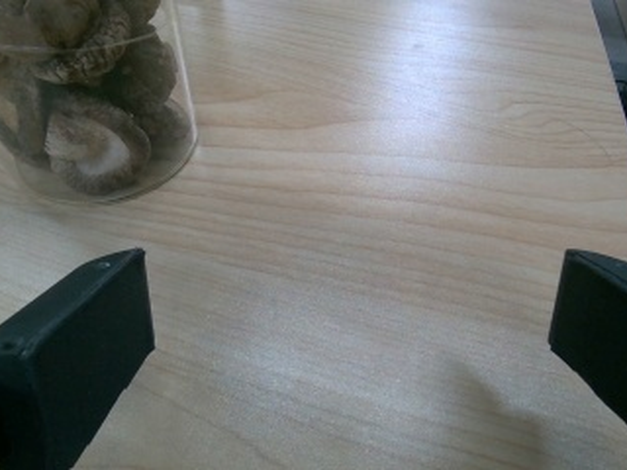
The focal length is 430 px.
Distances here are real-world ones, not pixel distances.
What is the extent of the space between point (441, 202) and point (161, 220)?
0.092 meters

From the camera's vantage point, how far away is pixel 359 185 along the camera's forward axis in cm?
14.7

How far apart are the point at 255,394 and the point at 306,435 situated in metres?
0.016

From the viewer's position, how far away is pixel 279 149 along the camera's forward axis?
0.154m

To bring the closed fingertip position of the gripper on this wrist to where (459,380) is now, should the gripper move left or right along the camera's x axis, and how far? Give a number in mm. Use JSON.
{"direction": "right", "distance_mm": 28}

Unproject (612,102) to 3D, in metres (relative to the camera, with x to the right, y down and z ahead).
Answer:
(0.131, -0.058, 0.185)

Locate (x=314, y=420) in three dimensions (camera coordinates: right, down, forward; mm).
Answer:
(0, 44, 102)

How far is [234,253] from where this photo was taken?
0.419ft

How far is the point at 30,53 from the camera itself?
9.3 centimetres

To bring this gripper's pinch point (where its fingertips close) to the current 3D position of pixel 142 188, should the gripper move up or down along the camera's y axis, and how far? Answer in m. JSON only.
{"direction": "up", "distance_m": 0.021}

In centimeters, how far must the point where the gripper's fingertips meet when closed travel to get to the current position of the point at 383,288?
1.8

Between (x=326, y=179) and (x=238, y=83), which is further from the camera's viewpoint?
(x=238, y=83)

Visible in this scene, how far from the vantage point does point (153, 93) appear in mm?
119

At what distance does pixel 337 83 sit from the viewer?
0.180 m

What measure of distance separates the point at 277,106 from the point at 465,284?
9.8 cm

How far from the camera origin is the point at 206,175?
14.5cm

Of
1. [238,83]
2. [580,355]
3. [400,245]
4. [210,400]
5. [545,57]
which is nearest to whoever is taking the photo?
[580,355]

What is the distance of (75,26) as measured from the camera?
0.306 feet

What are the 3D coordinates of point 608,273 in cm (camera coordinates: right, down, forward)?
(5.3, 0.7, 7.5)

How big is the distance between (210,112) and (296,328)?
0.094 meters

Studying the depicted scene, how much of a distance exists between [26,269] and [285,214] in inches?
2.99

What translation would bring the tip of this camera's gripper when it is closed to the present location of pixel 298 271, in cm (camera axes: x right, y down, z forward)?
(-1.3, 0.4, 1.3)

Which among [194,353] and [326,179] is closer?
[194,353]

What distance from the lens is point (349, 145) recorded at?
0.519 ft

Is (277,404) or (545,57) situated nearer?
(277,404)

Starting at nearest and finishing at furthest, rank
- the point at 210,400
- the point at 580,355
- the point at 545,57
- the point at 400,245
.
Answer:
the point at 580,355, the point at 210,400, the point at 400,245, the point at 545,57
